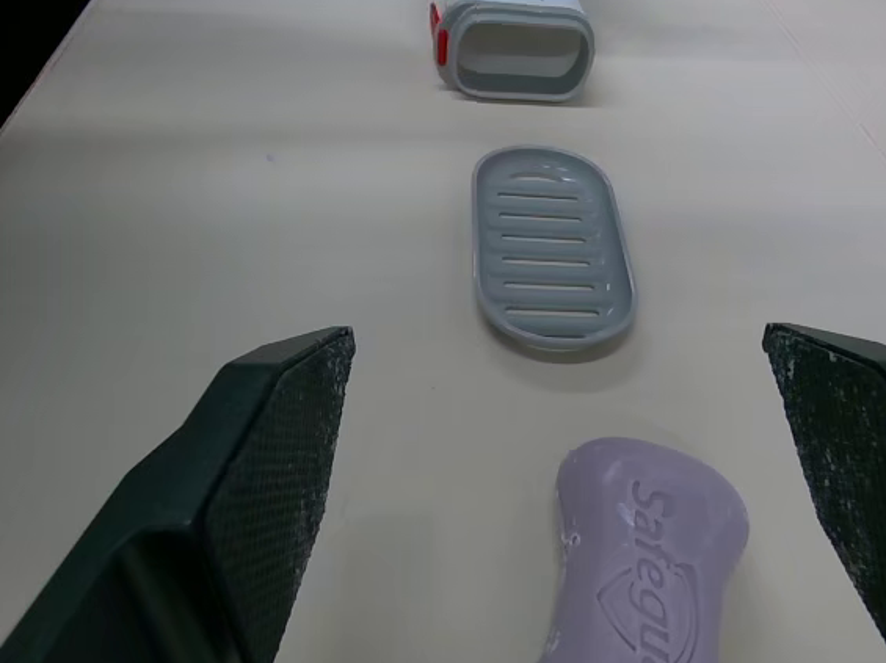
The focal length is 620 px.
- Tell me how wide the grey tray is.
a: 54 mm
b: 35 mm
- a: 54 mm
- dist the grey tray at (552, 264) to the purple soap bar at (653, 522)?
a: 174 mm
b: 56 mm
c: 99 mm
- c: 99 mm
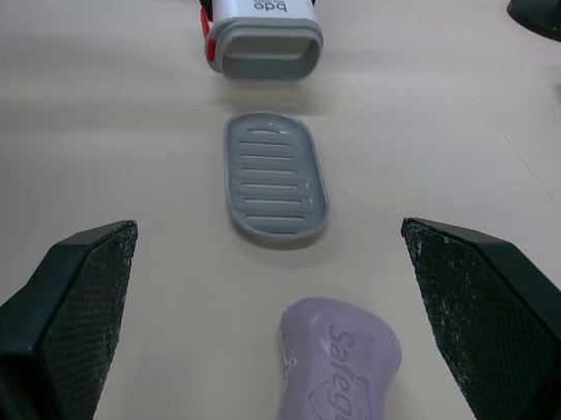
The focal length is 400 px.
- dist the lilac soap bar at (342, 353) to the grey tray at (274, 182)?
a: 107 mm
b: 59 mm
c: 194 mm
- a: 107 mm
